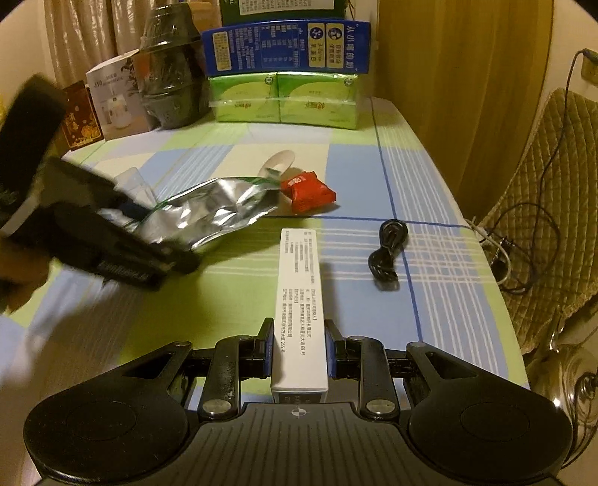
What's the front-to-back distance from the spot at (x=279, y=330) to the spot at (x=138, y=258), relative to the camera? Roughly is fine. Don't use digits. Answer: Four centimetres
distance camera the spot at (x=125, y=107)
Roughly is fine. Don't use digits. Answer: Forty-three centimetres
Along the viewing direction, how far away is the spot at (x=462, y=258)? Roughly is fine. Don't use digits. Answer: Twenty-three centimetres
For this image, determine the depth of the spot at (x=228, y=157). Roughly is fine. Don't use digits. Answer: Thirty-seven centimetres
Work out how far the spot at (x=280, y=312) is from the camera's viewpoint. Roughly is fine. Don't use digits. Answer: Twelve centimetres
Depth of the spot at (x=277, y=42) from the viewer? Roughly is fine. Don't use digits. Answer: Thirty-four centimetres
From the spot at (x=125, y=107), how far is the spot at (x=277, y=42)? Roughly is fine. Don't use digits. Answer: Thirty-four centimetres
